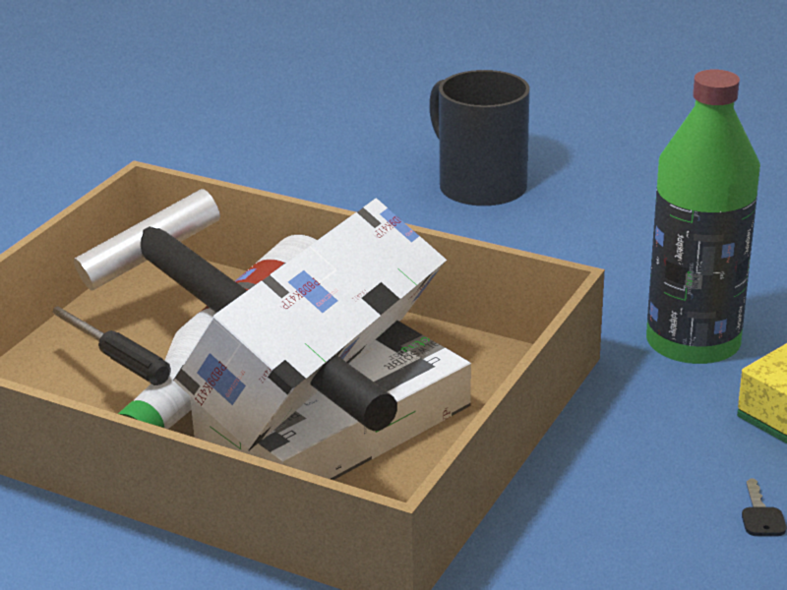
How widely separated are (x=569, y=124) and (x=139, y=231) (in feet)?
1.610

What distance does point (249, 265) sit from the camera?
129.3 cm

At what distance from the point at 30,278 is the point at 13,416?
0.188 m

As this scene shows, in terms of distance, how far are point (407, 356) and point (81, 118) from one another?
1.872ft

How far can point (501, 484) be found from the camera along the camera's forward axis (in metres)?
1.049

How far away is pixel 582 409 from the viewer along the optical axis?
1132 mm

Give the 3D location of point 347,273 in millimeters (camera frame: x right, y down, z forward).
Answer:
(-30, -14, 1081)

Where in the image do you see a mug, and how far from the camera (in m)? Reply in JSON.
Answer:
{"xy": [482, 136], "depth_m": 1.354}

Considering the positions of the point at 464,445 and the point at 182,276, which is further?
the point at 182,276

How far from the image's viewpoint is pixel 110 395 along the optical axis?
115.2 cm

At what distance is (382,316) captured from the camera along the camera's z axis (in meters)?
1.078

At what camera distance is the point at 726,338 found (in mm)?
1172

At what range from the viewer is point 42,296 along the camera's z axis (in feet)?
4.026

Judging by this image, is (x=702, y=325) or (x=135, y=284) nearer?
(x=702, y=325)

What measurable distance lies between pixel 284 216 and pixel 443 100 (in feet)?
0.641

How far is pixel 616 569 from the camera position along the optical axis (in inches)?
38.93

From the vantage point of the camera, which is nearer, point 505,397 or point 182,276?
point 505,397

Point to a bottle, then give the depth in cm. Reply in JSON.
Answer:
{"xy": [703, 229], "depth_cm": 112.1}

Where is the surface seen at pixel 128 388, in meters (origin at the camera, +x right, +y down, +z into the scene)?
(-0.188, 0.066, 1.159)
